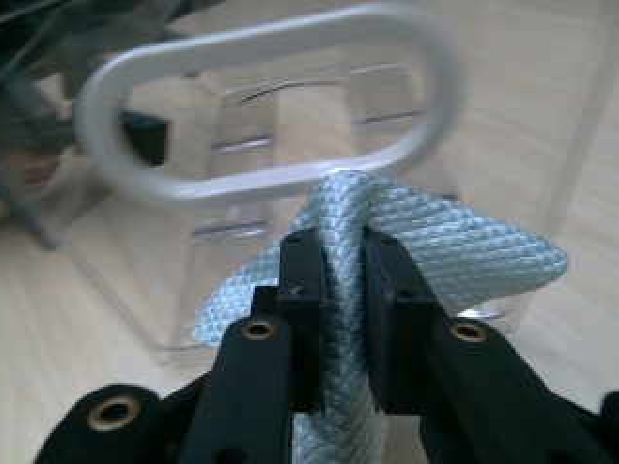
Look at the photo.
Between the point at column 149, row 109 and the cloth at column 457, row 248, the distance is 31cm.
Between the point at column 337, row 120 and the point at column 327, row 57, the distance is 10cm.
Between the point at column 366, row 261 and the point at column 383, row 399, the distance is 3cm.
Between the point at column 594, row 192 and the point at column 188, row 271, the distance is 22cm.
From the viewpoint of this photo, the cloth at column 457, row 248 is 11cm away.
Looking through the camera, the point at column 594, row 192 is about 22cm away.
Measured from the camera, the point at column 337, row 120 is 30cm away.
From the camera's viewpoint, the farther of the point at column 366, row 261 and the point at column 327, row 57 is the point at column 327, row 57.
